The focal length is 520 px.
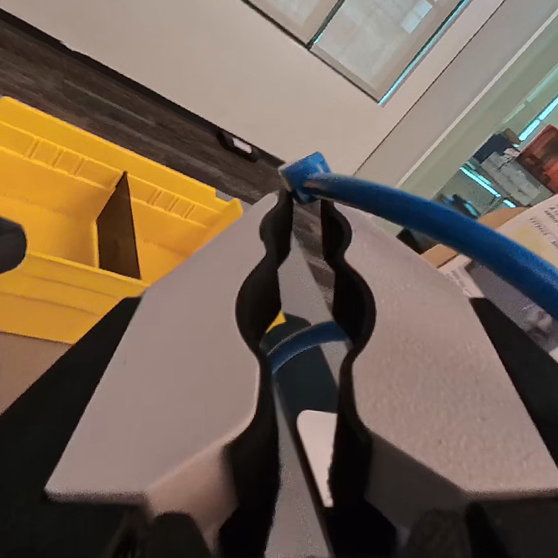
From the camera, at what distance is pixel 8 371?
43.6 cm

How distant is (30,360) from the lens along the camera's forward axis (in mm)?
454

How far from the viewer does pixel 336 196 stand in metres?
0.115

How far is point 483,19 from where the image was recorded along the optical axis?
3.265m

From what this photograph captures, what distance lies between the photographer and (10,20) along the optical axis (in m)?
2.568

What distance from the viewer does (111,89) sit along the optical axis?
2.748 metres

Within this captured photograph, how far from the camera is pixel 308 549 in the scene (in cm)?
49.4

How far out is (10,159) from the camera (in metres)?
0.542
